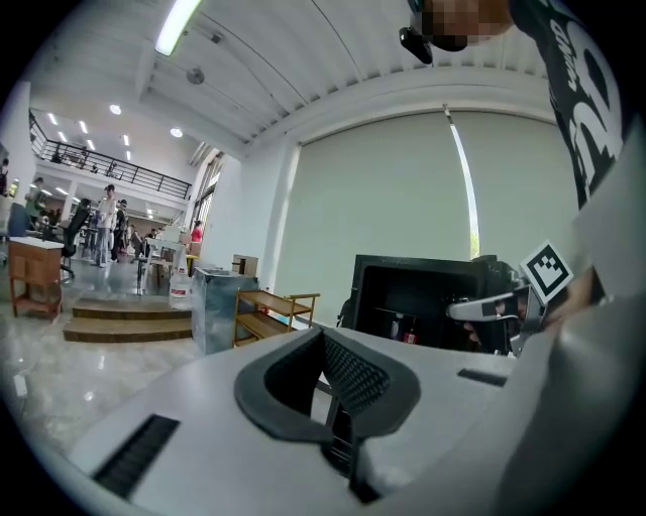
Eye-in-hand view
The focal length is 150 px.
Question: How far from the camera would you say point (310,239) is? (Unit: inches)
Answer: Point (310,239) sits about 60.1 in away.

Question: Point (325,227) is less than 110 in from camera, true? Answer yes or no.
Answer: yes

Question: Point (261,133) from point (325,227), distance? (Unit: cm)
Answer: About 200.4 cm, straight-line.

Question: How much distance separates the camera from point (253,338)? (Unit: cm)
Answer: Close to 143.3 cm.

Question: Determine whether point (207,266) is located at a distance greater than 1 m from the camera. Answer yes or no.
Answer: yes

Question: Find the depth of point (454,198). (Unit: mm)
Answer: 868 mm, roughly.

